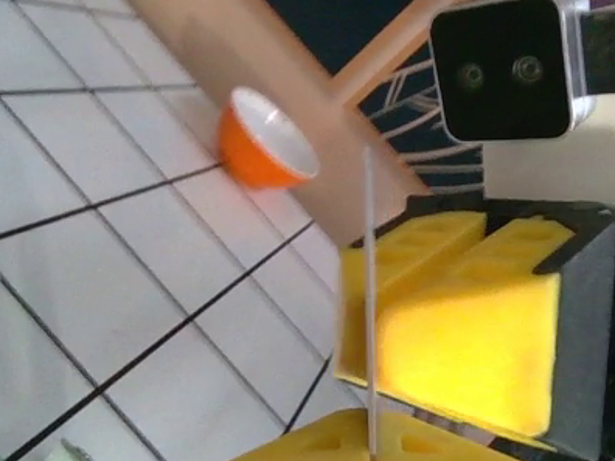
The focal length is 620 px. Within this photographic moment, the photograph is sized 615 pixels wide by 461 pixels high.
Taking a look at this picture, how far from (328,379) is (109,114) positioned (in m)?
0.282

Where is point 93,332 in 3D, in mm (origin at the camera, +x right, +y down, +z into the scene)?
(-118, 57, 352)

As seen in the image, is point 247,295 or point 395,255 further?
point 247,295

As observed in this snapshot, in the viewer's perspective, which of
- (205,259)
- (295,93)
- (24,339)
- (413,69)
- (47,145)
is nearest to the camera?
(24,339)

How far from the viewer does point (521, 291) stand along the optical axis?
0.383 ft

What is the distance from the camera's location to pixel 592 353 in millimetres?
137

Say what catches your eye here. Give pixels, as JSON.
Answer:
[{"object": "card", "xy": [370, 280]}]

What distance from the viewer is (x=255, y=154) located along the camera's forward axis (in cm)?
57.1

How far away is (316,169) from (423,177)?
143mm

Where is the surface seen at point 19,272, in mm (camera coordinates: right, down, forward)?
(-154, 22, 342)

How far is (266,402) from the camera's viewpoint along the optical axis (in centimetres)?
42.3

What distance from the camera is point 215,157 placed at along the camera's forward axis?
0.611 m

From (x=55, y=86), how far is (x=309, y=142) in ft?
1.030

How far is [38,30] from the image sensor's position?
20.45 inches

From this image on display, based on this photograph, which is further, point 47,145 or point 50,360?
point 47,145

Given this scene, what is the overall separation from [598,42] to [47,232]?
32.1cm

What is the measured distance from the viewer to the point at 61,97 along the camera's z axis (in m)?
0.481

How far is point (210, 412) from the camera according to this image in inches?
14.91
